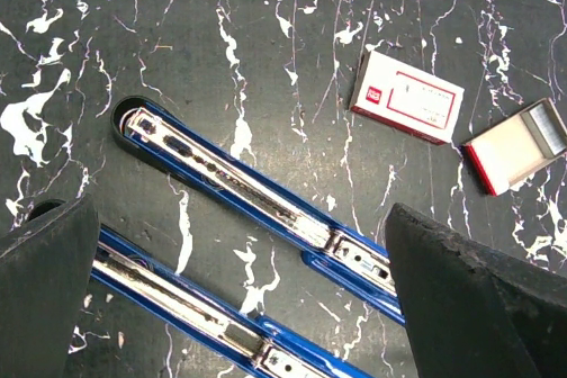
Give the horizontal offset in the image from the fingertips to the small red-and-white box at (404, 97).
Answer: 10.4 cm right.
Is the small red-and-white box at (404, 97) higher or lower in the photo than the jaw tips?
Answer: Higher.
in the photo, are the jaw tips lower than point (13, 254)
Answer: No.
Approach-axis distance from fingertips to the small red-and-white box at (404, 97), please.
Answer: 14.4 cm.
